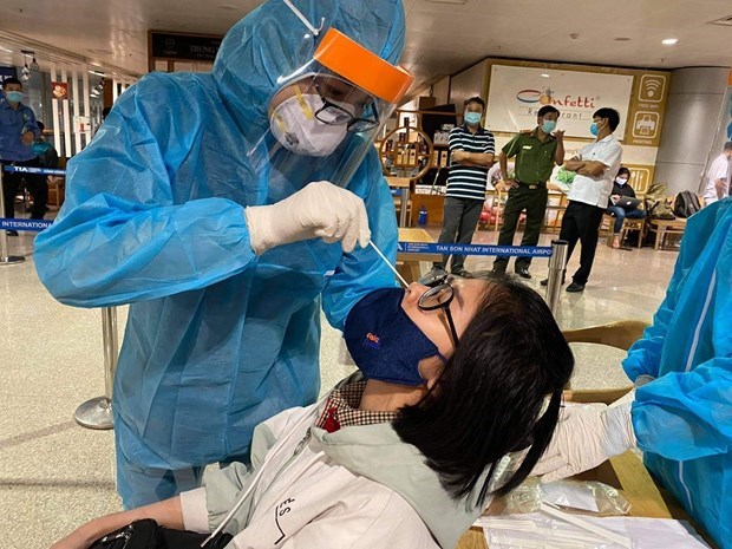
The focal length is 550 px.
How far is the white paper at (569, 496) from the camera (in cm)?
111.2
